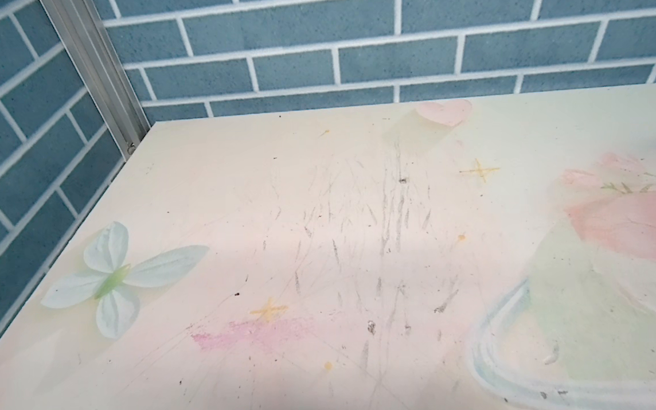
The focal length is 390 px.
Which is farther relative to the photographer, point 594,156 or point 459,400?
point 594,156

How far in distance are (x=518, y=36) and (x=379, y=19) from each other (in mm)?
136

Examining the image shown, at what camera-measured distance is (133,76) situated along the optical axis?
1.501 feet

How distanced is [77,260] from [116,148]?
20.9cm

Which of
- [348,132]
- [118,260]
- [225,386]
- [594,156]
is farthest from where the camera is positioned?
[348,132]

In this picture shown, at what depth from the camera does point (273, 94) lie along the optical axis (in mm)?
458

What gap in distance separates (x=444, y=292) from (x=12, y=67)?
39.8 cm

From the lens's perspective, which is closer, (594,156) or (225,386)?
(225,386)

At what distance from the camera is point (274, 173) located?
351mm

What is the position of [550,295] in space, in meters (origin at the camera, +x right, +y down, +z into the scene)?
(0.129, 0.050, 0.222)

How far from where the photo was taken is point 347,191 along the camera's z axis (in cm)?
31.7

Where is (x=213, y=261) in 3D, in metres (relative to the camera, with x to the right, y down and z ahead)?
(-0.085, 0.040, 0.278)

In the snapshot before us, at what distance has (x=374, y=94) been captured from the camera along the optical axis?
0.45m

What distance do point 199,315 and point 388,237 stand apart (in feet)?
0.45

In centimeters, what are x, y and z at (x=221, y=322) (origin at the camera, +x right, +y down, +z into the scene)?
(-6.8, 7.0, 23.5)

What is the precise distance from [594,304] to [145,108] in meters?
0.48

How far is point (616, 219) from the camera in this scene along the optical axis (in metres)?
0.26

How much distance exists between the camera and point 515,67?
41.8 cm

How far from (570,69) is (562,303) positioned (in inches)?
11.29

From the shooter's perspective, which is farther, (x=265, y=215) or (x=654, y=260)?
(x=265, y=215)

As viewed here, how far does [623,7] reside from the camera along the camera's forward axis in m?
0.38

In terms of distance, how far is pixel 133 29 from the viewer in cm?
42.9

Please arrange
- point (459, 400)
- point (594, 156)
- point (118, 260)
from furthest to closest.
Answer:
point (594, 156), point (118, 260), point (459, 400)
